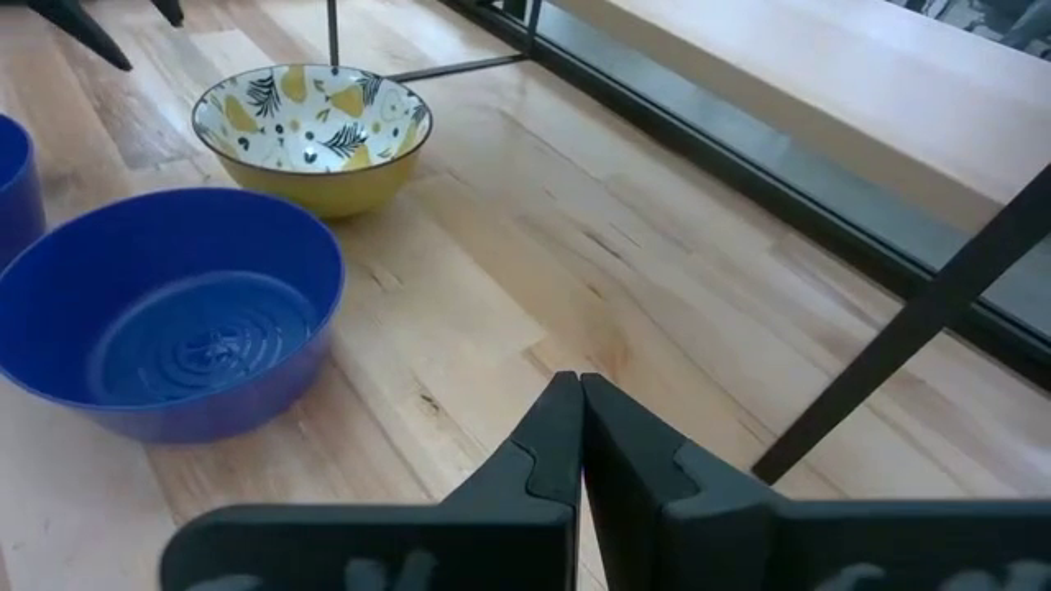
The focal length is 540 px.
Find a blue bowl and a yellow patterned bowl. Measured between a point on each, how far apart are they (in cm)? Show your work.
Blue bowl: pixel (169, 297), depth ≈ 24.9 cm
Yellow patterned bowl: pixel (316, 130), depth ≈ 33.4 cm
Offset in the image plane ≈ 11.1 cm
Depth offset = 33.4 - 24.9 = 8.5 cm
Straight-line distance = √(offset in the image plane² + depth offset²) = √(11.1² + 8.5²) = 14.0 cm
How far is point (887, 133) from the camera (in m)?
0.155
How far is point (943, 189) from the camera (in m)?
0.142
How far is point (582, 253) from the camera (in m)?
0.328
